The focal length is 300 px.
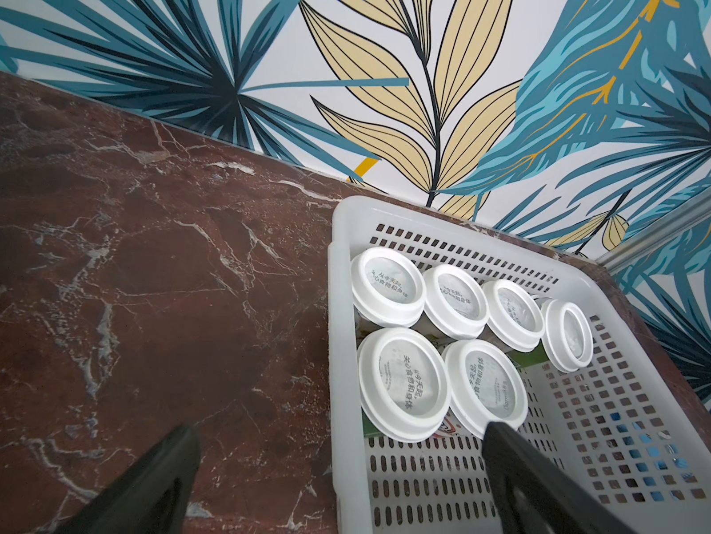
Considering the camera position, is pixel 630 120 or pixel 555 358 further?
pixel 630 120

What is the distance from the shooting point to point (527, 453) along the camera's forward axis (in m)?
0.080

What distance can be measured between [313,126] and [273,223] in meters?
0.160

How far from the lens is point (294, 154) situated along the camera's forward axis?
447mm

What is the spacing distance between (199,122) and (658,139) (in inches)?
28.79

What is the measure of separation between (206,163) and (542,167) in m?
0.539

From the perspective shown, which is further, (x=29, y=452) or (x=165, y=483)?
(x=29, y=452)

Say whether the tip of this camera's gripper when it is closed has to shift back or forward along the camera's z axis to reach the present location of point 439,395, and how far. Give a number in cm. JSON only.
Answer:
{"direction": "forward", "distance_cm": 11.8}

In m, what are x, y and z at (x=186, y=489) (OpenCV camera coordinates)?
(-0.050, 0.062, 0.086)

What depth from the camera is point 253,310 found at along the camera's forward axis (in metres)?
0.276

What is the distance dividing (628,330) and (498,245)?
0.171m

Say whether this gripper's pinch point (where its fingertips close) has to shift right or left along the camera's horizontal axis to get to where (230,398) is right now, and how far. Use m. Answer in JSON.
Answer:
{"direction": "left", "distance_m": 0.092}

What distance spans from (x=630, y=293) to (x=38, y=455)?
1004 millimetres

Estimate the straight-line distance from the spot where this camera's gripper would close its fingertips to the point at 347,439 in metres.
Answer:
0.059

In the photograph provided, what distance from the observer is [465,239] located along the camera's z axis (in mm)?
311

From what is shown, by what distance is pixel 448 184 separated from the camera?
1.755ft

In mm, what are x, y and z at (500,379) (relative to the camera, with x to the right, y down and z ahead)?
(119, 87, 255)

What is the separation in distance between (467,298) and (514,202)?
0.378 m

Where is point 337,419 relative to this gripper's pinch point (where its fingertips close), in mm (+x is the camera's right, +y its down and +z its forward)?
(-4, 21, 55)

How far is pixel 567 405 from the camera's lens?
35.8 centimetres

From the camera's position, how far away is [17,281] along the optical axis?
0.672 ft

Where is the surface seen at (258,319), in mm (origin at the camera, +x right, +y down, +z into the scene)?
(-91, 45, 273)

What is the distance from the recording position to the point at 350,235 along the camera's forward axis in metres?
0.259

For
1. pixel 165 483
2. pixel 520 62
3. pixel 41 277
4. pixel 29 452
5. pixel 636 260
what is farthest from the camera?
pixel 636 260

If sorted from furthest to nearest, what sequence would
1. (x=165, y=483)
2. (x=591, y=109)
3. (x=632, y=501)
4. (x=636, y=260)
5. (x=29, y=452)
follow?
1. (x=636, y=260)
2. (x=591, y=109)
3. (x=632, y=501)
4. (x=29, y=452)
5. (x=165, y=483)

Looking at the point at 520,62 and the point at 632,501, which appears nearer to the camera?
the point at 632,501

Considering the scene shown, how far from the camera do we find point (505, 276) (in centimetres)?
35.4
